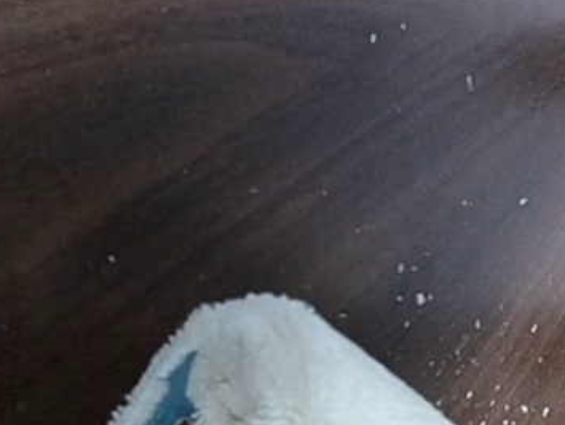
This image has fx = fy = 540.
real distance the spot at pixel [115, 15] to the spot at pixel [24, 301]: 65 mm
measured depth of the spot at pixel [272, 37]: 145 mm
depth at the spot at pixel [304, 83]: 152 mm
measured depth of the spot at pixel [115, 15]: 113 mm
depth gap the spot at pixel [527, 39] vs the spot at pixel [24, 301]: 184 mm
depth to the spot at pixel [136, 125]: 115 mm
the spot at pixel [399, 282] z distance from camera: 173 mm
